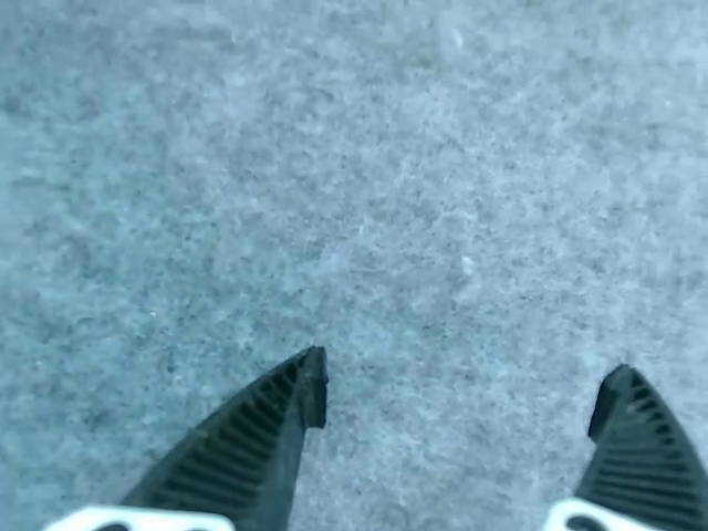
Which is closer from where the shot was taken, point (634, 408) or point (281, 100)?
point (634, 408)

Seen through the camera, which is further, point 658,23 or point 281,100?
point 658,23

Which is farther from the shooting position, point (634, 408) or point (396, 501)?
point (396, 501)

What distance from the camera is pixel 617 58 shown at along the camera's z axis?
15.7 centimetres

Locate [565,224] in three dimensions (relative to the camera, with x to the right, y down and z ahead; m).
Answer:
(0.058, -0.012, 0.146)

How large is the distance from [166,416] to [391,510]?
0.06m

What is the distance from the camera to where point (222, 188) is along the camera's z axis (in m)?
0.13

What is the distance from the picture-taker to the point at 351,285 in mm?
135

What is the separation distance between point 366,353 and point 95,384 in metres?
0.07

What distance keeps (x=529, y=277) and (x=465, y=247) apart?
20 millimetres

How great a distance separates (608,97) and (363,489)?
13.5 cm

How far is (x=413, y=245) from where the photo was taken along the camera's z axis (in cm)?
13.8

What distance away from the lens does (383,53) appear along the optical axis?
0.15 m

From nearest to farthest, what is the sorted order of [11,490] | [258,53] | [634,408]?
[634,408] → [11,490] → [258,53]

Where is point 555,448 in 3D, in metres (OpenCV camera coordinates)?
(0.052, 0.050, 0.137)

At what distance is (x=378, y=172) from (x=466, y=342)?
0.05 meters

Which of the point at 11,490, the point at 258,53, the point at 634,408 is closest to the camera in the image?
the point at 634,408

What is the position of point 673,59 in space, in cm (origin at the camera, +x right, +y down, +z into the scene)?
(9.9, -6.6, 16.0)

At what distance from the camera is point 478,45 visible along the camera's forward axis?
15.1cm

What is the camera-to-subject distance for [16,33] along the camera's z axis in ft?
0.44

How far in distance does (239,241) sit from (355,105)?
51 mm

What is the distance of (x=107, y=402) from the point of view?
12.4 cm

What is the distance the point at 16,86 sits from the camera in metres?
0.13
